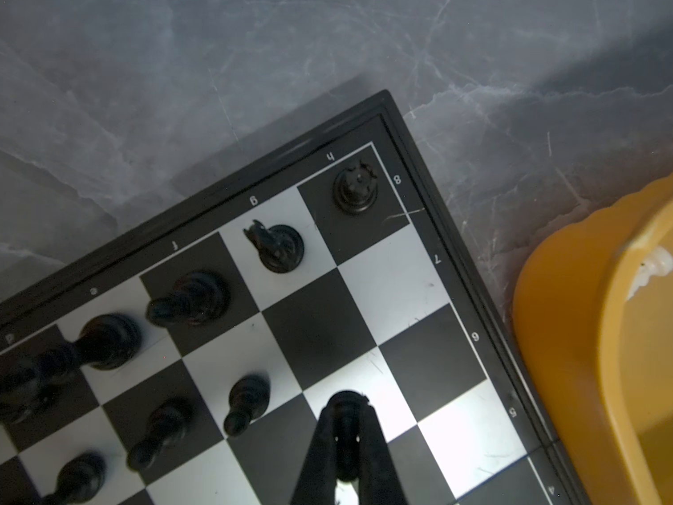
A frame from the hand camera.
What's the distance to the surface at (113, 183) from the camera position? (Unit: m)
0.143m

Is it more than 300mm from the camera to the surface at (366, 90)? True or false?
false

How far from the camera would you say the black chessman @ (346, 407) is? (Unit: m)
0.092m

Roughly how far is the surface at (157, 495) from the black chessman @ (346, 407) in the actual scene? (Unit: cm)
9.4cm

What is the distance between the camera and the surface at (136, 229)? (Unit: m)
0.122m

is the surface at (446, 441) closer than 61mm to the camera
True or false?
false

